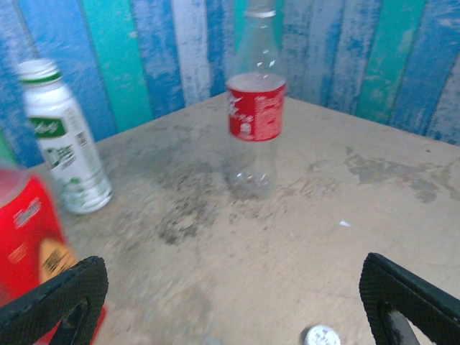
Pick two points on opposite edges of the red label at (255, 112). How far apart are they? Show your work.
Physical span ≈ 6.4 cm
Opposite edges: (228, 112), (282, 112)
Span in pixels = 282 - 228 = 54 px
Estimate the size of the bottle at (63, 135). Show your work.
Physical span ≈ 19.9 cm
Opposite edges: (34, 59), (92, 211)
Span in pixels = √((92 - 34)² + (211 - 59)²) = 163 px
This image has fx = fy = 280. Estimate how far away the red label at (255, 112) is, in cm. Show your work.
Distance = focal length × physical span / span in pixels = 280 × 6.4 / 54 = 33.2 cm
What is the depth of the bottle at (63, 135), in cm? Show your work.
Distance = focal length × physical span / span in pixels = 280 × 19.9 / 163 = 34.2 cm
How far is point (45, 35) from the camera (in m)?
0.458
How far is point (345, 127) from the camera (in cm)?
60.9
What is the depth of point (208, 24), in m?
0.683
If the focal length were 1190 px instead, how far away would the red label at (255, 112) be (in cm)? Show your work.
Distance = focal length × physical span / span in pixels = 1190 × 6.4 / 54 = 141.0 cm
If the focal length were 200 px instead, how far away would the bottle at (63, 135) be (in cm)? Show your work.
Distance = focal length × physical span / span in pixels = 200 × 19.9 / 163 = 24.4 cm
